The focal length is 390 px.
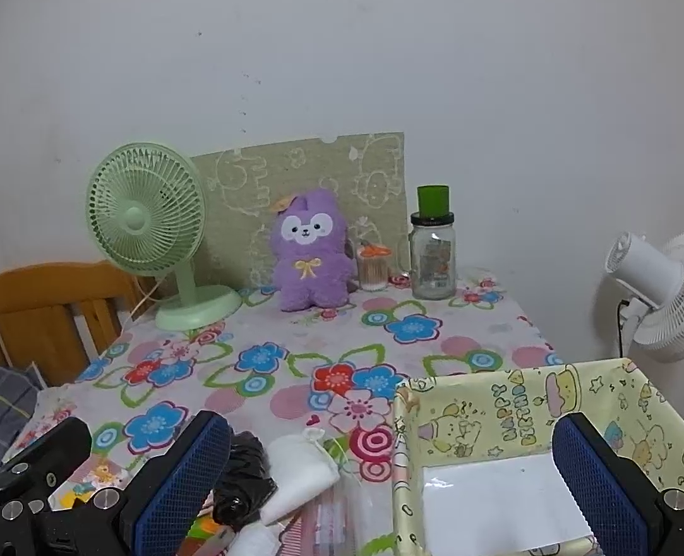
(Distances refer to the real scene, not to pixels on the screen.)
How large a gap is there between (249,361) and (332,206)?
0.327 meters

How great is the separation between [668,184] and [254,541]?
1.031 meters

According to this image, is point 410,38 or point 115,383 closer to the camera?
point 115,383

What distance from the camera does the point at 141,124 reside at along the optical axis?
70.3 centimetres

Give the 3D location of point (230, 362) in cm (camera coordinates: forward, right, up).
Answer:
(52.1, -15.7, -11.6)

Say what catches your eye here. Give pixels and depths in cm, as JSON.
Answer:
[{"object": "yellow box", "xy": [527, 421], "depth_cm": 26.4}]

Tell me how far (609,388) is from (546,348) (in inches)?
8.23

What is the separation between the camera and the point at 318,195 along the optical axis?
719 mm

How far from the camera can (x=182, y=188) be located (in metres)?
0.540

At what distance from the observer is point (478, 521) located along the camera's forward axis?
0.765 feet

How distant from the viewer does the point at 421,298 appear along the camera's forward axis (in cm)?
65.3

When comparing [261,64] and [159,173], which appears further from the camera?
[261,64]

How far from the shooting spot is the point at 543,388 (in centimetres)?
25.7

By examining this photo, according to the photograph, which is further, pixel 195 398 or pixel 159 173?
pixel 159 173

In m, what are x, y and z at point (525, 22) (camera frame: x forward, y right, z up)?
(0.593, 0.343, 0.524)

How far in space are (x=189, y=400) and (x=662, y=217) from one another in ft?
3.381

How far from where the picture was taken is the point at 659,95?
597 millimetres

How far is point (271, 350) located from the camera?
1.779 feet
